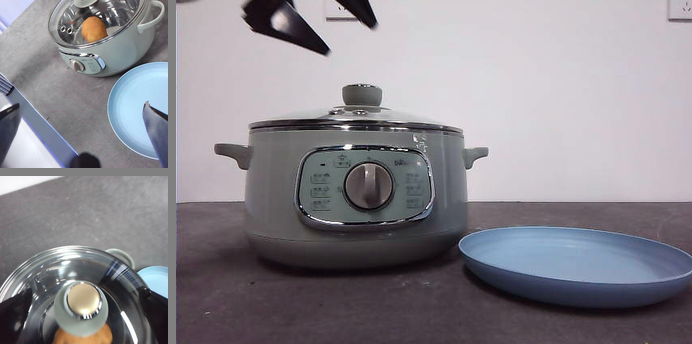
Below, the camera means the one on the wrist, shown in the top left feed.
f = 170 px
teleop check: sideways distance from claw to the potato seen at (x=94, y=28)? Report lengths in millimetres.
That's 29 millimetres right.
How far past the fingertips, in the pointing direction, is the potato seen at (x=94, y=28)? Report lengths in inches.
Something like 12 inches.
